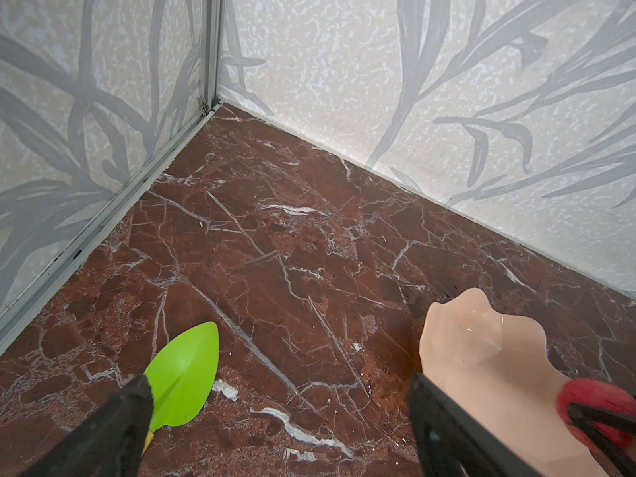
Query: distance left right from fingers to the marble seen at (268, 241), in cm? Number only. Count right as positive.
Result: -1.2
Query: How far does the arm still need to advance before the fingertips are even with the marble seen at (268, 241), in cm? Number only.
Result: 31.5
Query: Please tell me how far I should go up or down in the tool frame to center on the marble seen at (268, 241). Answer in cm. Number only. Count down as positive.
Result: 10.7
